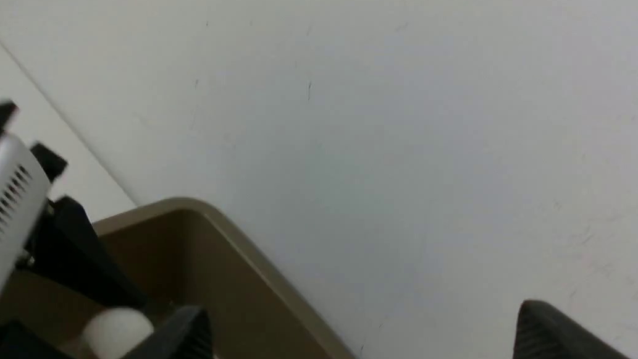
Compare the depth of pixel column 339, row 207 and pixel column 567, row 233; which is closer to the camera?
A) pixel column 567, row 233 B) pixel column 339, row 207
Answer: A
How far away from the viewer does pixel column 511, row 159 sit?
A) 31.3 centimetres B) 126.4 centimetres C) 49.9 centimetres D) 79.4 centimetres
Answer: A
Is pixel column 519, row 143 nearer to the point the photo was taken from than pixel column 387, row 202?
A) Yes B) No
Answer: A
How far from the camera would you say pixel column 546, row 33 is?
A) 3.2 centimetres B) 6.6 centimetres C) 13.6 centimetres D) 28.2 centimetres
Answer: D
